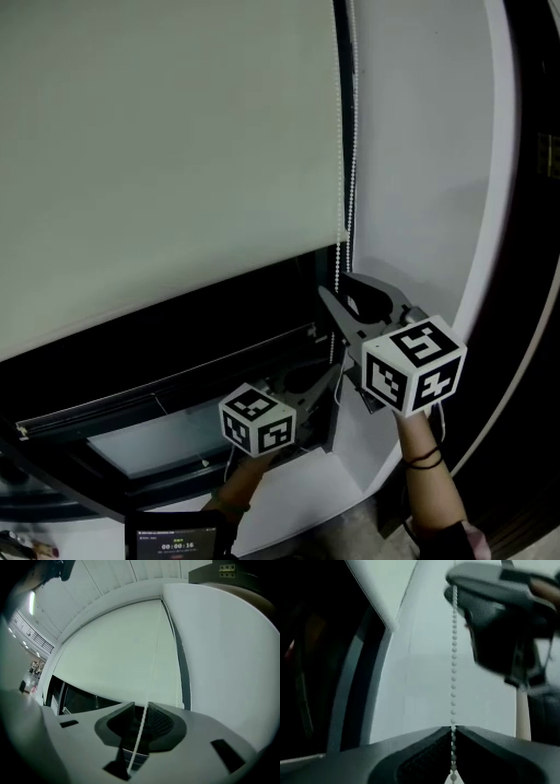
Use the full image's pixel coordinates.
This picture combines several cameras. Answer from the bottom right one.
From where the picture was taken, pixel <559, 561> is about 899 mm away.
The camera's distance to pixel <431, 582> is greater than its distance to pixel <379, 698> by 56 mm.
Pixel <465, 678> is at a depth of 246 mm.
